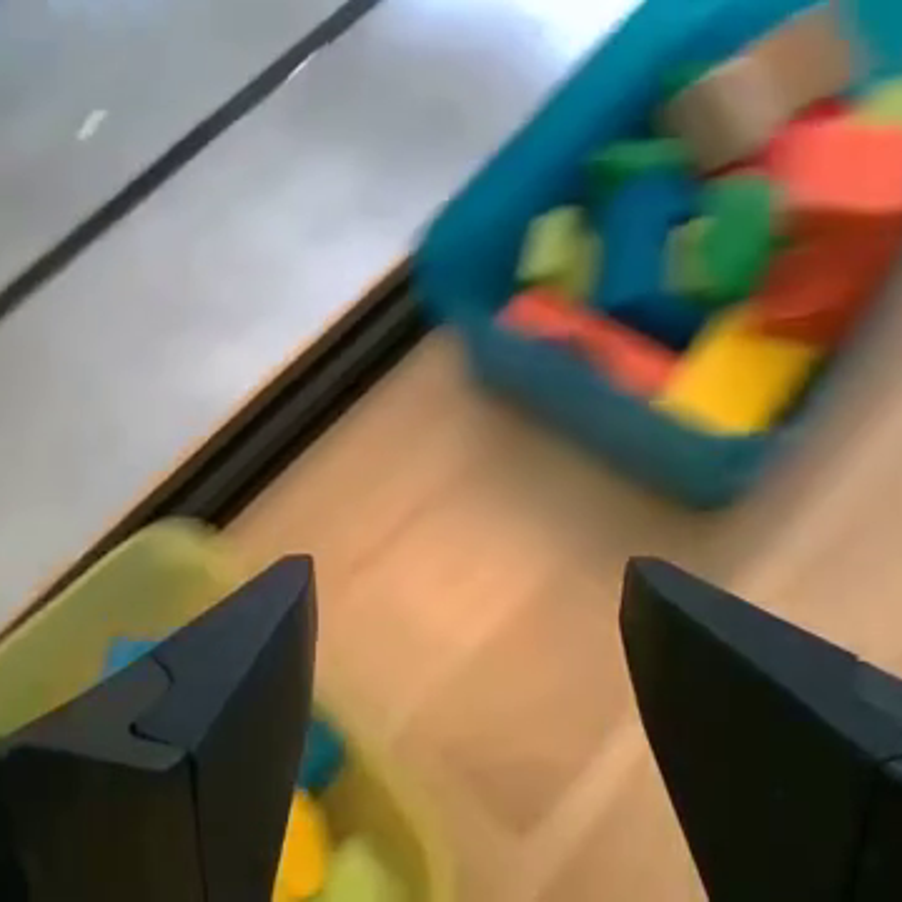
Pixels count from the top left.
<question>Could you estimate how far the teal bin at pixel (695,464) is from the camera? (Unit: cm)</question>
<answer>23.6</answer>
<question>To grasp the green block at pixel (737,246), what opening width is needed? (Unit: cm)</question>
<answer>2.4</answer>
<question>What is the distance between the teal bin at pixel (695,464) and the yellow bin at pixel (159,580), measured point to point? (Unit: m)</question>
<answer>0.159</answer>
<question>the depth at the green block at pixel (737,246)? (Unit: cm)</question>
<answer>24.6</answer>
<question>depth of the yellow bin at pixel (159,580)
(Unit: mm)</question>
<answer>233</answer>
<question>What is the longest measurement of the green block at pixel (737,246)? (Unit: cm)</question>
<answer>3.6</answer>
